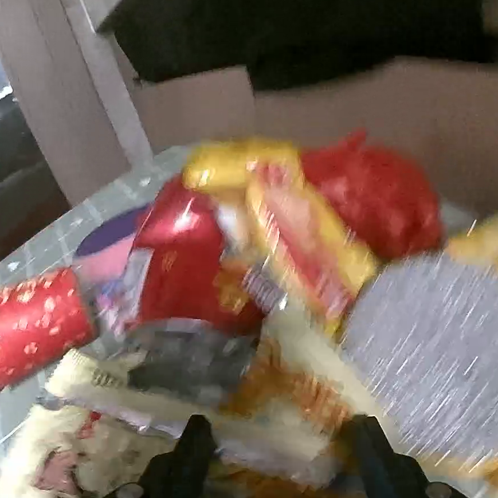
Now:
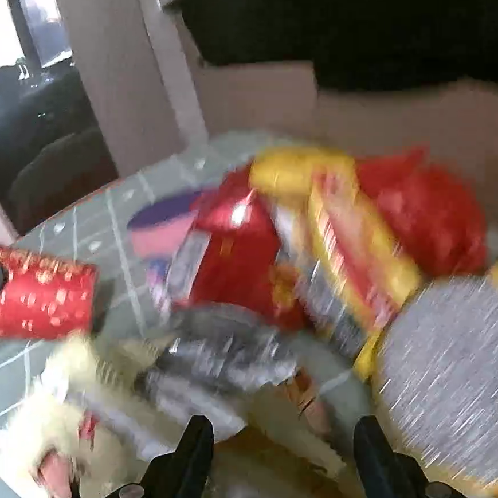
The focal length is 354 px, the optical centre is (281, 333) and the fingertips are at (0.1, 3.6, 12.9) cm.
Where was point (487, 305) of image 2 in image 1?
[448, 281]
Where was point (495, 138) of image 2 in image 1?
[436, 111]
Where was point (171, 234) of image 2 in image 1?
[118, 256]
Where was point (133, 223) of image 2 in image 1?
[82, 250]
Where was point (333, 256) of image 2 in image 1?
[277, 248]
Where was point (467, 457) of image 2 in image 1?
[450, 439]
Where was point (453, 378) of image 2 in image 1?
[421, 360]
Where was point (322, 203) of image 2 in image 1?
[262, 195]
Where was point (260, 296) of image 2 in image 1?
[209, 303]
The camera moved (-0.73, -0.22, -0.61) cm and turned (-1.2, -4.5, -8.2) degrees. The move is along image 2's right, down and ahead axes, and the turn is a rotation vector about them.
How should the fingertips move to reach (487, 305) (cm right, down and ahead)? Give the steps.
Match in image 1: (448, 281)
Lens distortion: too large to triangulate
Depth by eye ≈ 14.3 cm
Right of the camera ≈ 9.5 cm
Down from the camera ≈ -1.3 cm
From the fingertips = (right, down, depth) - fingertips = (9.5, -1.3, 14.3) - (0.1, 3.6, 12.9) = (9.4, -4.9, 1.4) cm
If I closed now, would that point be between the fingertips? no
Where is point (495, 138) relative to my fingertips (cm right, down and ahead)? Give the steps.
Match in image 1: (436, 111)
Lens distortion: too large to triangulate
Depth by eye ≈ 17.4 cm
Right of the camera ≈ 14.0 cm
Down from the camera ≈ -12.8 cm
From the fingertips = (right, down, depth) - fingertips = (14.0, -12.8, 17.4) - (0.1, 3.6, 12.9) = (13.9, -16.4, 4.5) cm
If I closed now, would that point be between the fingertips? no
